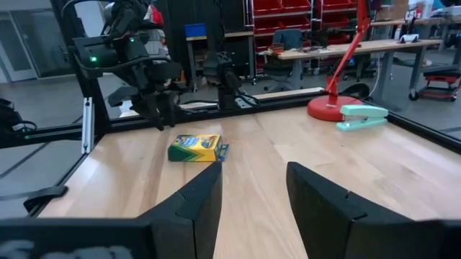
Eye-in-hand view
tool tip to the box near (200, 147):
36.0 centimeters.
